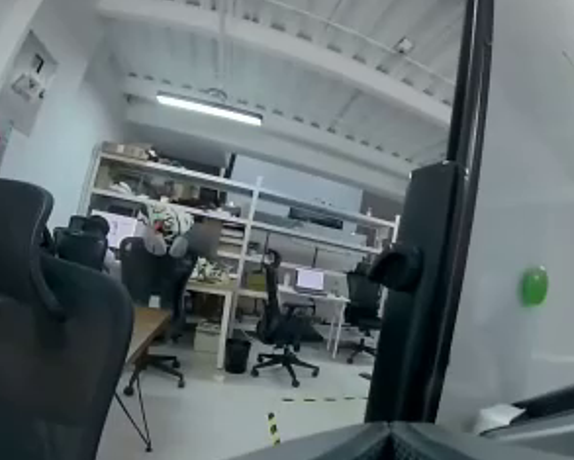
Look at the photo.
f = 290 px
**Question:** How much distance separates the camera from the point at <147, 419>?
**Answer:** 1.71 m

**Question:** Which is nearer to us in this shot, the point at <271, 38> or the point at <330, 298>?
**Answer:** the point at <271, 38>

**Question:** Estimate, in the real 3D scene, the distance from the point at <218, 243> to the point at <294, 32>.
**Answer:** 2.42 m

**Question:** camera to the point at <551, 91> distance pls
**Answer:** 0.20 m

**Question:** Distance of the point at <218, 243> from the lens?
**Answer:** 3.74 m

